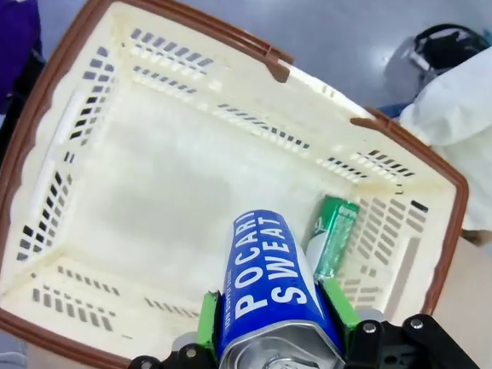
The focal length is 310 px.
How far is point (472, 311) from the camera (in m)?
0.635
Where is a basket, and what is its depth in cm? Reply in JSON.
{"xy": [166, 124], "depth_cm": 36.0}
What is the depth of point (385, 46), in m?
1.143
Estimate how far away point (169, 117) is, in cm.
36.0
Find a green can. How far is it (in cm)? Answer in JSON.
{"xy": [338, 213], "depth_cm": 40.9}
